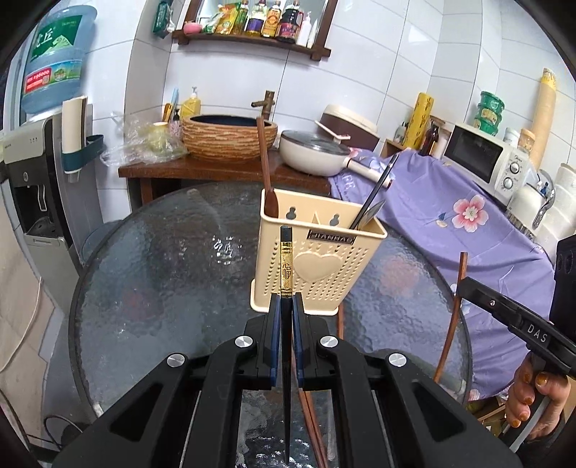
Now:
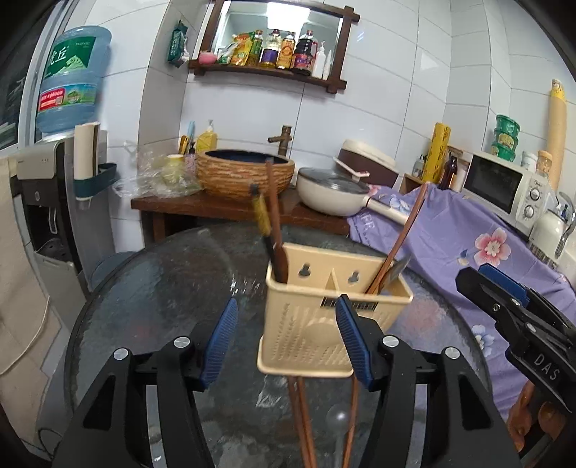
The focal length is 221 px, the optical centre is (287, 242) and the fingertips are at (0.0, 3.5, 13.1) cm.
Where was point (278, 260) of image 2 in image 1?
[270, 200]
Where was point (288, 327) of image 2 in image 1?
[279, 257]
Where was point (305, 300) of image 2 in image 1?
[294, 231]
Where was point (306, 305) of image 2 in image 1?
[295, 236]
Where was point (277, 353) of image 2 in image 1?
[269, 287]
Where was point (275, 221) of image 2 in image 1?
[266, 168]
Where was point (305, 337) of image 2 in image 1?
[294, 268]
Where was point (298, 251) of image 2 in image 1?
[286, 194]
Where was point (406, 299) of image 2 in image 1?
[382, 236]
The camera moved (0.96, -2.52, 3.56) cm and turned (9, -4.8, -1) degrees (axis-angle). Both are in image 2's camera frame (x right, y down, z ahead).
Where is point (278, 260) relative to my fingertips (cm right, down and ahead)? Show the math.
Match in image 1: (270, 200)
Lens distortion: small
With the camera's turn undone = (270, 200) rotated by (-9, 4.8, 1) degrees = (289, 235)
Parallax in y = 235 - 260 = -25 px
Pixels from centre = 235 - 242 = -7 px
Depth = (focal length · move down - pixels from centre · move ahead) / parallax = (221 · (-2.52) - (-7) · 3.56) / (-25) = (-556.92 - (-24.92)) / (-25) = -532 / (-25) = 21.3 cm
Right of the camera = (x - centre x) · depth / focal length = (278 - 287) · 21.3 / 221 = -0.9 cm
Down from the camera = (y - centre y) · depth / focal length = (260 - 242) · 21.3 / 221 = 1.7 cm
Offset = (right, down, depth) - fingertips = (-0.9, 1.7, 21.3) - (0.0, 3.5, 13.1) = (-0.9, -1.8, 8.2) cm
Between the fingers? no
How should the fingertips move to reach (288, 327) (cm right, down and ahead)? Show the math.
Match in image 1: (279, 257)
Lens distortion: too large to triangulate
Depth by eye ≈ 20.1 cm
Right of the camera ≈ 0.1 cm
Down from the camera ≈ 8.1 cm
Offset = (right, down, depth) - fingertips = (0.1, 8.1, 20.1) - (0.0, 3.5, 13.1) = (0.1, 4.6, 7.0) cm
Between the fingers? no
